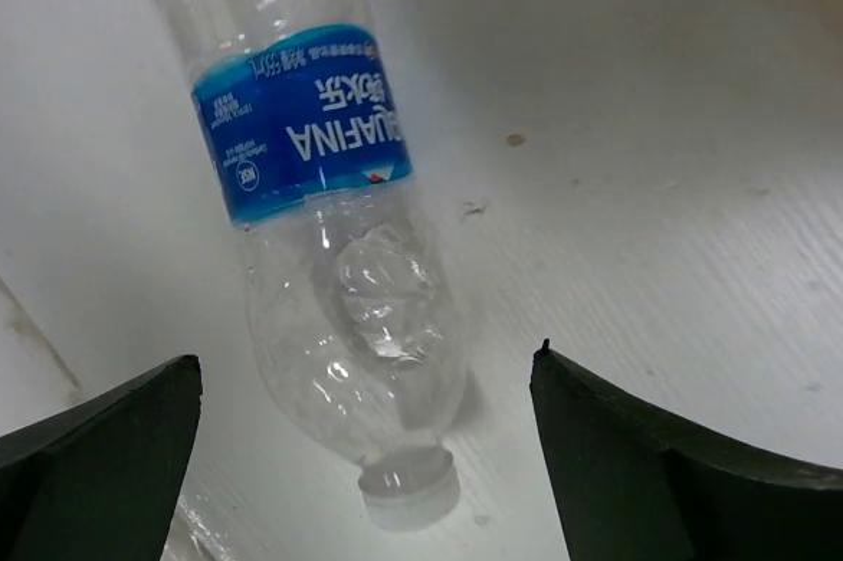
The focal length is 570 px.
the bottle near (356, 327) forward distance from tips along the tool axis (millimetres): 47
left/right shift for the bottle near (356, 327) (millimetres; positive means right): -6
